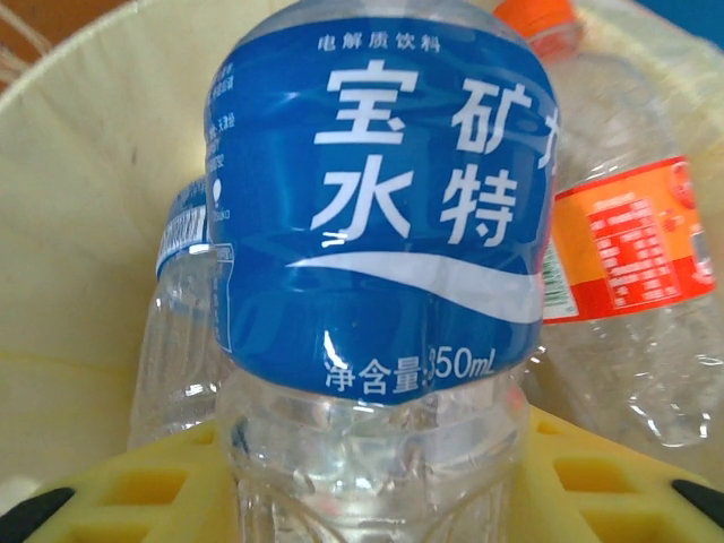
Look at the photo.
end effector lateral offset to the orange-capped bottle at column 634, row 242 (cm)	right 8
fingertip-to-blue-labelled bottle at column 379, row 226 distance (cm)	5
fingertip plane to the orange-capped bottle at column 634, row 242 (cm)	5
